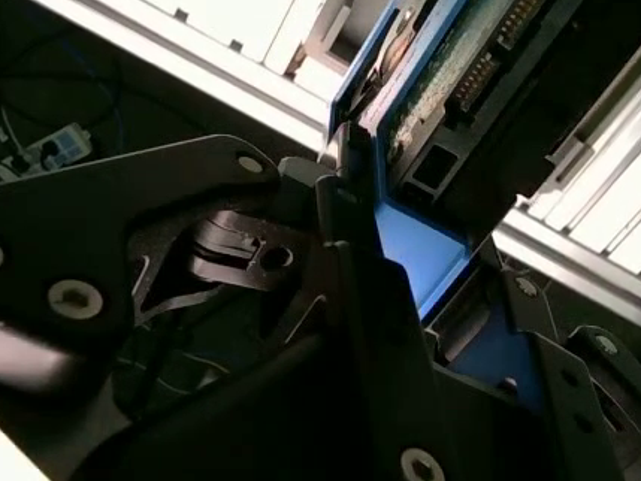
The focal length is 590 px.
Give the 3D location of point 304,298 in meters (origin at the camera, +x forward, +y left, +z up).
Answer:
(0.101, 0.003, -0.010)

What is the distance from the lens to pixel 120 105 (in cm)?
130.7

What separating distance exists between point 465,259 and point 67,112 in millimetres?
1356

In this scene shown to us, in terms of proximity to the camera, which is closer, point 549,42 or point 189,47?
point 549,42

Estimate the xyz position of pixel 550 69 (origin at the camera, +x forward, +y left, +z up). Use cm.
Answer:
(11.8, -4.7, 3.5)

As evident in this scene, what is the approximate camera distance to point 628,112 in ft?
1.30

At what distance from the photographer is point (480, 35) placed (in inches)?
4.87

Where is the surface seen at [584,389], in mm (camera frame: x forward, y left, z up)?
(94, -43, -24)

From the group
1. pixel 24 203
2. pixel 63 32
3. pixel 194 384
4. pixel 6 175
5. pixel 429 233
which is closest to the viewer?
pixel 24 203

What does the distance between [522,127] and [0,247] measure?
100 mm

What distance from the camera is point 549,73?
0.12 meters

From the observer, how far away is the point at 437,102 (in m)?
0.13

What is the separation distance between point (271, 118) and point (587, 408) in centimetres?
35.5

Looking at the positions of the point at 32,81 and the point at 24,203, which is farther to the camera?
the point at 32,81

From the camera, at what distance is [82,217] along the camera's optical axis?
8.2 centimetres

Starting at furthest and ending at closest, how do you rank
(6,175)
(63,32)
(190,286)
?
(6,175), (63,32), (190,286)

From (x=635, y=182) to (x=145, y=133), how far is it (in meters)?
1.12

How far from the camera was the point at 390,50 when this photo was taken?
0.19 meters

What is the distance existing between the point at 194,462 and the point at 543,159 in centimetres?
9.8

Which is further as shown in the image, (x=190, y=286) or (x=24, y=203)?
(x=190, y=286)

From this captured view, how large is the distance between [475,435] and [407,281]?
0.03 meters

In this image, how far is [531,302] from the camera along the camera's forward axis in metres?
0.12

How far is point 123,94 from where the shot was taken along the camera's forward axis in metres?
1.30
